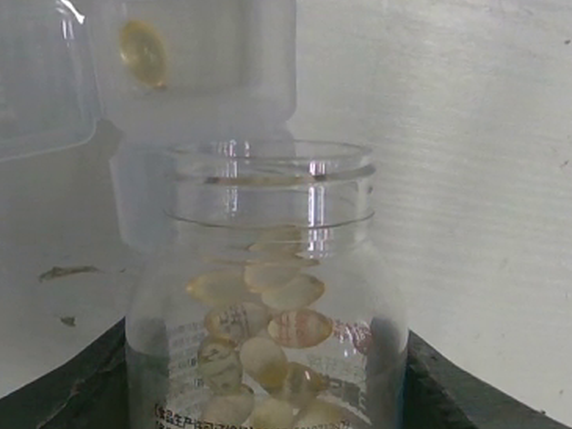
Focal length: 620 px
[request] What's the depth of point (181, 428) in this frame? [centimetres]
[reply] 9.4
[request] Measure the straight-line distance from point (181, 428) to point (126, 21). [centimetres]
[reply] 9.0
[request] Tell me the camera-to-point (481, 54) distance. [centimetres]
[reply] 15.1
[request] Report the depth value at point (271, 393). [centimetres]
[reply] 9.1
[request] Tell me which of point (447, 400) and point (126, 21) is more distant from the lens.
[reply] point (126, 21)
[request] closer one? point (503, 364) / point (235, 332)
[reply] point (235, 332)
